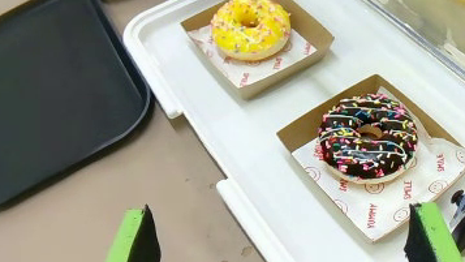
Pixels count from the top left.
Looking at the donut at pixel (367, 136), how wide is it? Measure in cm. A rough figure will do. Around 9 centimeters.
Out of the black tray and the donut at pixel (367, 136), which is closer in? The donut.
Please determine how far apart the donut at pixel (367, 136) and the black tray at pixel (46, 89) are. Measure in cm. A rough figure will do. Around 41 centimeters.
